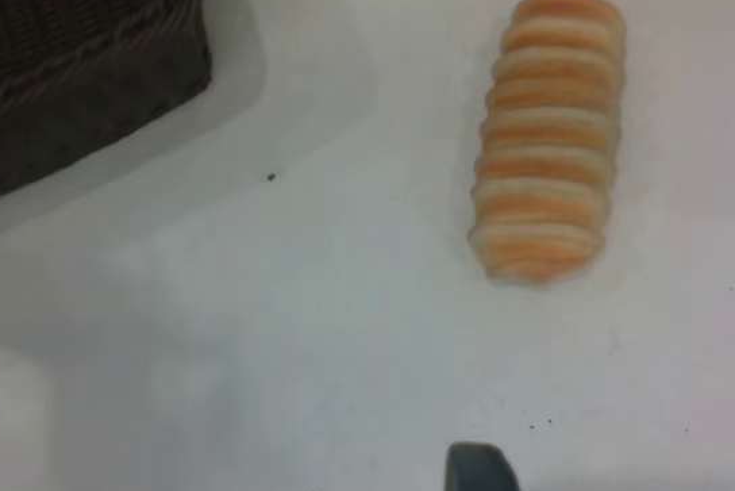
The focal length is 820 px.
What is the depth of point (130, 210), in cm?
48.1
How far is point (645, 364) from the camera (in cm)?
39.1
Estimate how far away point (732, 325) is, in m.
0.39
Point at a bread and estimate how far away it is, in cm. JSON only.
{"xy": [550, 135], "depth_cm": 38.6}
